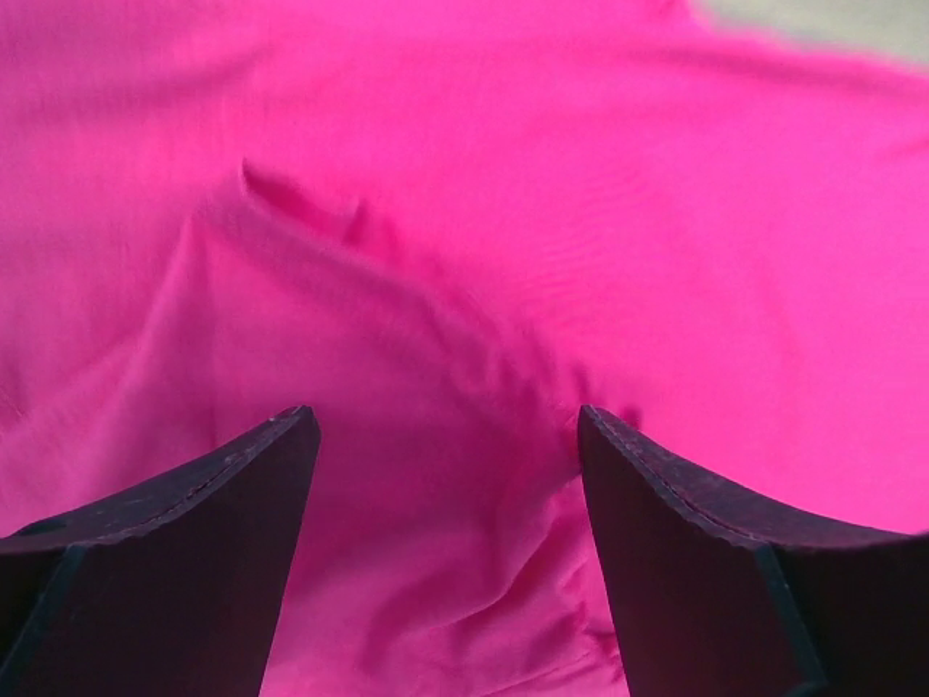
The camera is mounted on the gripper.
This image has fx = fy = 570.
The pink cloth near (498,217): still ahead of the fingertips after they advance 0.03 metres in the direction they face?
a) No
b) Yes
b)
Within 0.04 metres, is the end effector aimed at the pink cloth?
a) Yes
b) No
a)
